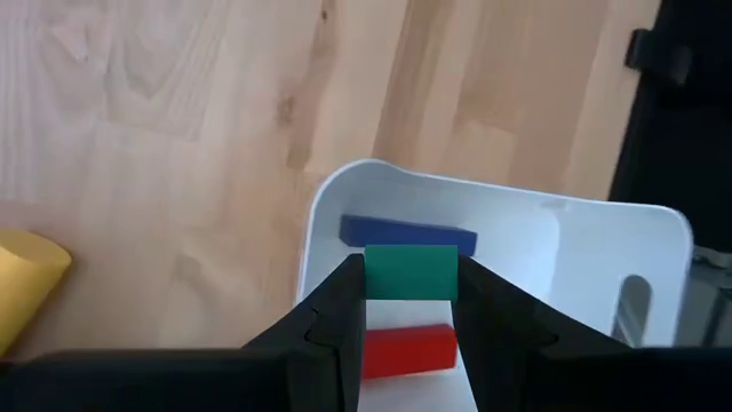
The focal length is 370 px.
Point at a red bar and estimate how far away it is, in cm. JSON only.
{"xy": [408, 349], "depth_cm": 22.3}
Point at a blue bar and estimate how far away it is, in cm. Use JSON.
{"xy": [406, 232], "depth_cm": 22.6}
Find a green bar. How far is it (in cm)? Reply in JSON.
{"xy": [412, 272], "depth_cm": 9.4}
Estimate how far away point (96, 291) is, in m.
0.19
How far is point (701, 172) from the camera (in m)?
0.29
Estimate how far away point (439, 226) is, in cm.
23.6
